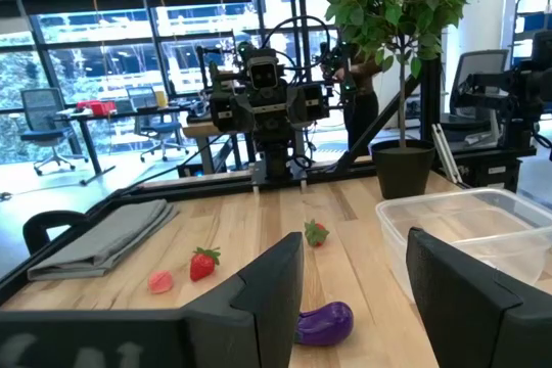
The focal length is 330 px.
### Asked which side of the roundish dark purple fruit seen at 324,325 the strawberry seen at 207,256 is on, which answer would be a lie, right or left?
right

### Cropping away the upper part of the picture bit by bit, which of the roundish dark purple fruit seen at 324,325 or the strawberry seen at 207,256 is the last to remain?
the roundish dark purple fruit

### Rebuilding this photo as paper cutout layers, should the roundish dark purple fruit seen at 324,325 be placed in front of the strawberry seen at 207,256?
yes

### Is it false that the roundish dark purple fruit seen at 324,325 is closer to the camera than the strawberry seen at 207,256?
no

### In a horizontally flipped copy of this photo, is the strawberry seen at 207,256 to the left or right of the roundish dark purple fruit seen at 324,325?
right

